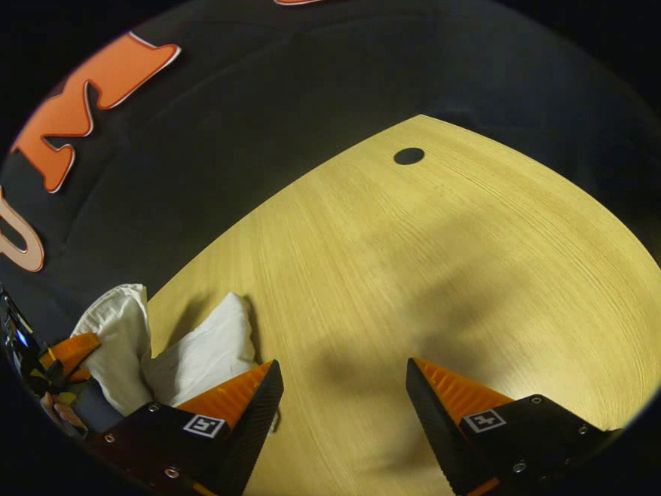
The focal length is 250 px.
Say the depth of pixel (231, 215).
Options: 1647 mm | 918 mm | 512 mm
Answer: 512 mm
How much distance separates the camera from pixel (163, 156)?
Options: 615 mm | 337 mm
Answer: 337 mm
Looking at this photo, would you say pixel (421, 171) is nearer to the camera than pixel (347, 303)?
Options: No | Yes
Answer: No
What distance separates pixel (403, 316) from the camera?
Options: 79 mm | 132 mm | 362 mm | 218 mm
Answer: 218 mm
